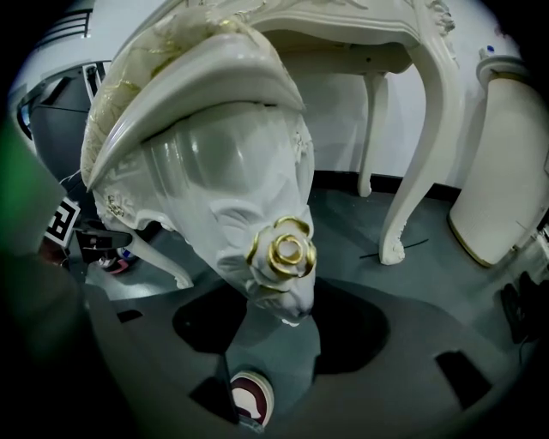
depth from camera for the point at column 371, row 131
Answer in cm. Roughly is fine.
36 cm.

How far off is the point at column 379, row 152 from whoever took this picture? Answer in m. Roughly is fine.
0.45 m.

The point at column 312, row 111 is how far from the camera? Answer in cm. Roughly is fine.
45 cm.

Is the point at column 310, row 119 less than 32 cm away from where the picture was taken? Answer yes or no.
No.

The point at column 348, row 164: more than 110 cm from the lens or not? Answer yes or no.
No.

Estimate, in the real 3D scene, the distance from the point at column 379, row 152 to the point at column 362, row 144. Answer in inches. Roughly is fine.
3 in.

